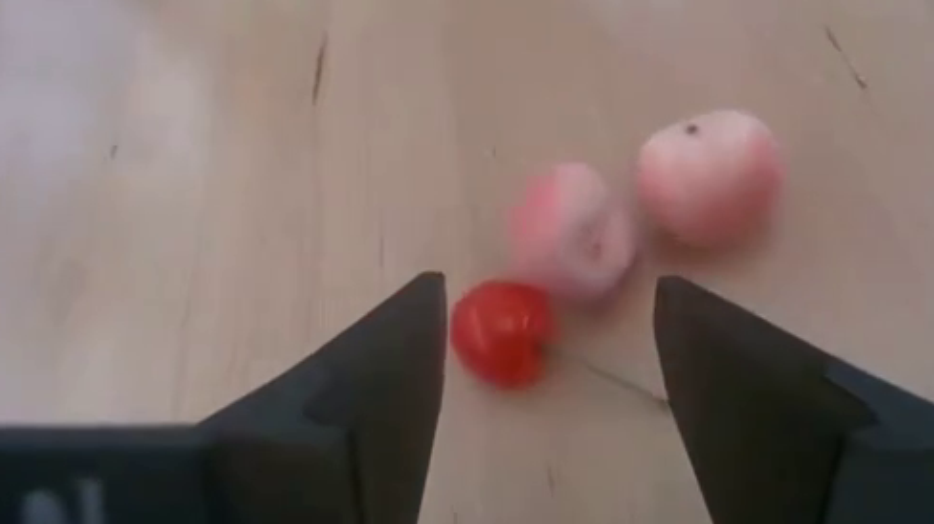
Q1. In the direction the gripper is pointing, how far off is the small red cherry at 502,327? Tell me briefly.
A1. The small red cherry at 502,327: 29 millimetres.

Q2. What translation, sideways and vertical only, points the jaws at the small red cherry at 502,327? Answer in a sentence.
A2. You'd go 9 millimetres left and 20 millimetres down.

